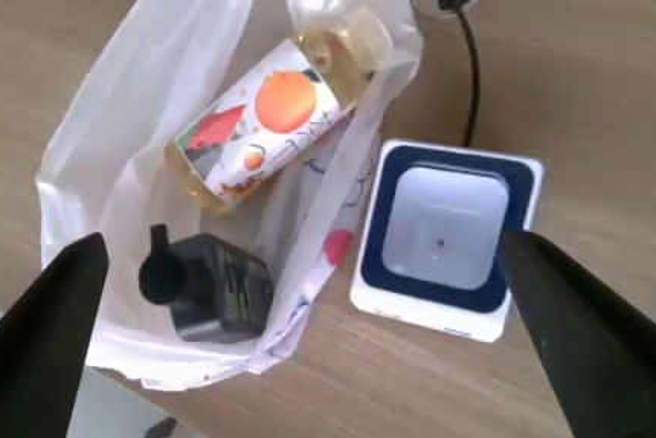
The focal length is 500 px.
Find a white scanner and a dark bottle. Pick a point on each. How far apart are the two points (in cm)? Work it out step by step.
White scanner: pixel (443, 237), depth ≈ 29.3 cm
Dark bottle: pixel (212, 286), depth ≈ 28.9 cm
Gap across the image ≈ 13.8 cm
Depth gap = 29.3 − 28.9 = 0.4 cm
Distance = √(gap across the image² + depth gap²) = √(13.8² + 0.4²) = 13.8 cm
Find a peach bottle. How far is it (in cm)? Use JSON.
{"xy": [261, 124], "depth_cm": 34.1}
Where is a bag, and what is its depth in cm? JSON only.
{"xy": [86, 182], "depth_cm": 38.1}
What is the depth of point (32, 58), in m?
0.50
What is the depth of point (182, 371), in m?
0.34
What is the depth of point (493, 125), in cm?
34.7
